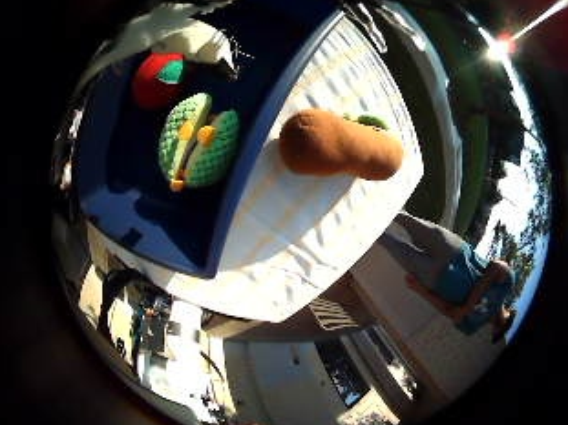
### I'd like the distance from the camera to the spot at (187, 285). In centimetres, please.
26.6 centimeters, roughly.

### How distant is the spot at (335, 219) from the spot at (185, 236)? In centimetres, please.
They're about 25.9 centimeters apart.

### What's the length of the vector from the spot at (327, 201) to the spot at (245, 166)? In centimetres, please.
roughly 18.5 centimeters

